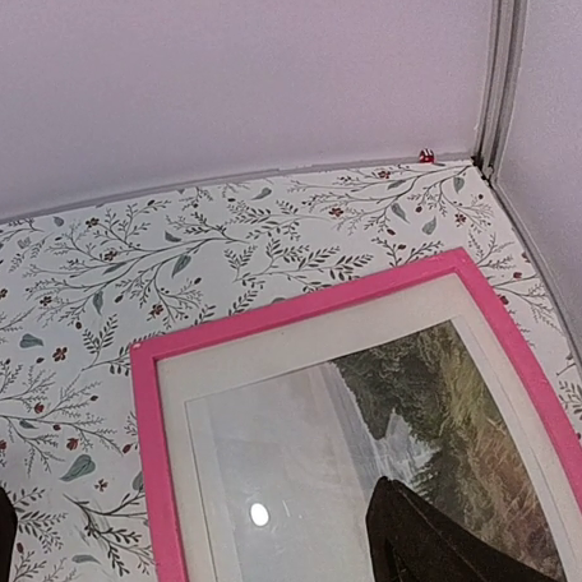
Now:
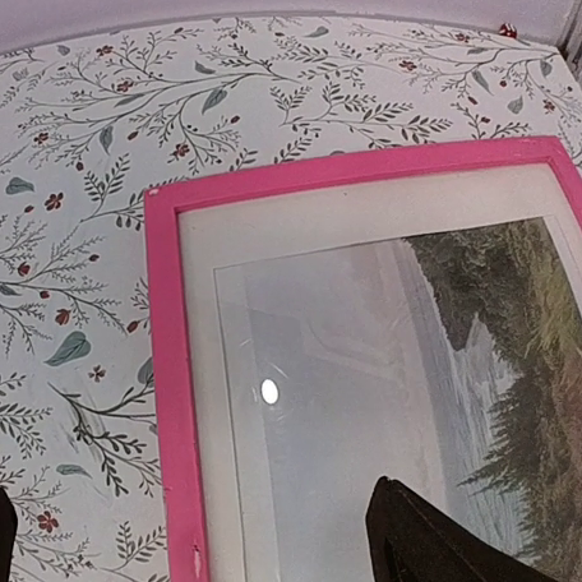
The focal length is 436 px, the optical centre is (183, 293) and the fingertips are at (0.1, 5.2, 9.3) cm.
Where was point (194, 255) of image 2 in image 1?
[170, 392]
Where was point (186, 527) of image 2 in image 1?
out of view
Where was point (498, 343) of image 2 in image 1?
[414, 429]
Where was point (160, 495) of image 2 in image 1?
[154, 572]
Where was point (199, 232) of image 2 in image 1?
[173, 374]
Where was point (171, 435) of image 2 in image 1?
[159, 526]
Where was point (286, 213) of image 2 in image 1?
[238, 354]
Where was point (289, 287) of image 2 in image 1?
[242, 411]
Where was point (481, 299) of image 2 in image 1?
[397, 397]
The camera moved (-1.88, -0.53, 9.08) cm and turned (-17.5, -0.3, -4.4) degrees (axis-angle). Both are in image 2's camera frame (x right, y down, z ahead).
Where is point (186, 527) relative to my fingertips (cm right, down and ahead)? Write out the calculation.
Same point in image 1: out of view, so can't triangulate
Estimated depth ~ 21.0 cm
Right of the camera ~ 0.2 cm
Down from the camera ~ 12.5 cm
Offset = (right, down, depth) - fingertips = (0.2, 12.5, 21.0) - (0.1, 5.2, 9.3) = (0.1, 7.3, 11.7) cm
Between the fingers? no
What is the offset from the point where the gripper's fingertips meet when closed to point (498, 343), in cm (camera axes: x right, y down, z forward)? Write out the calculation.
Same point in image 1: (414, 429)
Lens distortion: too large to triangulate
Estimated depth ~ 21.4 cm
Right of the camera ~ 19.0 cm
Down from the camera ~ 3.0 cm
Offset = (right, down, depth) - fingertips = (19.0, 3.0, 21.4) - (0.1, 5.2, 9.3) = (18.9, -2.2, 12.1) cm
Between the fingers? no
